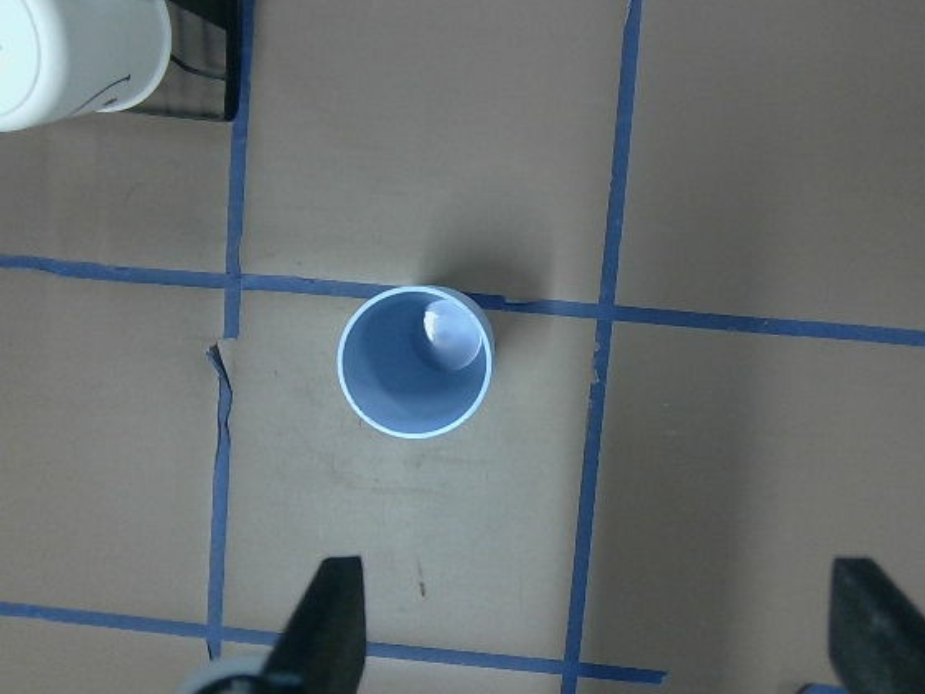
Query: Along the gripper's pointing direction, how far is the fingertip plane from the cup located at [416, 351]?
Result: Roughly 32.6 cm
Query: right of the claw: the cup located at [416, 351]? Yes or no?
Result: No
